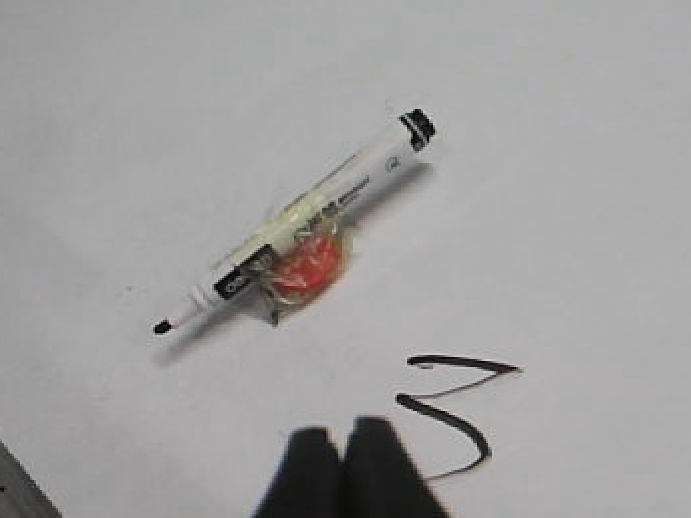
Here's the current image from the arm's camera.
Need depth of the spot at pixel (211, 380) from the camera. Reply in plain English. Around 15.2 in.
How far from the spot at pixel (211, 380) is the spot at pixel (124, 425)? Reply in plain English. Straight line: 1.6 in.
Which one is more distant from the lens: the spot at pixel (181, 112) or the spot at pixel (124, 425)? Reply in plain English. That would be the spot at pixel (181, 112).
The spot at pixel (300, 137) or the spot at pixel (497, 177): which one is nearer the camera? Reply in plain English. The spot at pixel (497, 177) is in front.
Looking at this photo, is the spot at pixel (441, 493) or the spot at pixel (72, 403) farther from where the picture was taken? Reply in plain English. the spot at pixel (72, 403)
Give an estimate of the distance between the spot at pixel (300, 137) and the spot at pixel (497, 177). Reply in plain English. It comes to 4.2 in.
